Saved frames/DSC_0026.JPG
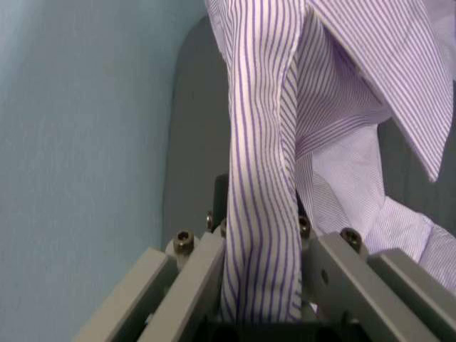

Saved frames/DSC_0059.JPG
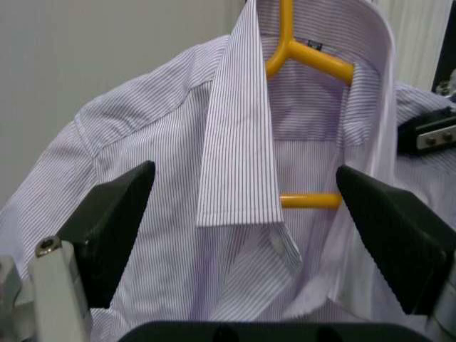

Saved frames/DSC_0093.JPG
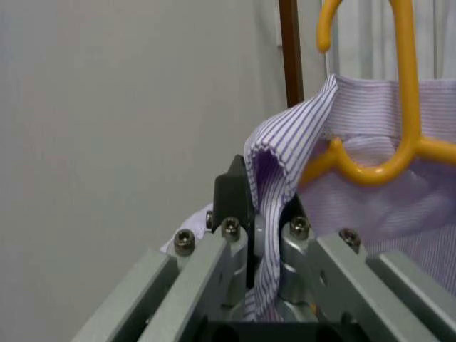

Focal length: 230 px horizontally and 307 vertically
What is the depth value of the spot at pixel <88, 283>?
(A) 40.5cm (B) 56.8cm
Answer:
(B)
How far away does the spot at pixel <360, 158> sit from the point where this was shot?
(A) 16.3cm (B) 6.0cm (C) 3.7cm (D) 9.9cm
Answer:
(A)
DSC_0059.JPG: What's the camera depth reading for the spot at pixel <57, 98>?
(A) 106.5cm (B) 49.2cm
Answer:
(B)
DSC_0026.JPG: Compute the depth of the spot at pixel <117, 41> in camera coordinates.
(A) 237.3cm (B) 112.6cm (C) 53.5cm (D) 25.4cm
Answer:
(C)
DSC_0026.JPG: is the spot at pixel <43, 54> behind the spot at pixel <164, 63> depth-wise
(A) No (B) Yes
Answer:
(A)
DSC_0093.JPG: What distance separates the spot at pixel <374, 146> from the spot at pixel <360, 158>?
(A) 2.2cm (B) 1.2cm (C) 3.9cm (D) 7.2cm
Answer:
(B)
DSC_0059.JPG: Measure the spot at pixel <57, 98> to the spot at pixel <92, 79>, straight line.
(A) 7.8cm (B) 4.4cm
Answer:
(A)
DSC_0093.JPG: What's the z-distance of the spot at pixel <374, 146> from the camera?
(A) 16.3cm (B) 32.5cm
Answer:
(A)
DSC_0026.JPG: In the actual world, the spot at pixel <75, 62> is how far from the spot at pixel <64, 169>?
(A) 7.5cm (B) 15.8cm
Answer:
(B)
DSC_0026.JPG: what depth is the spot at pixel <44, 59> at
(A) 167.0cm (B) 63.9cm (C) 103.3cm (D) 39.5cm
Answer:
(D)
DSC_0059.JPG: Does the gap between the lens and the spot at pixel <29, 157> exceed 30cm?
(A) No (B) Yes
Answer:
(B)
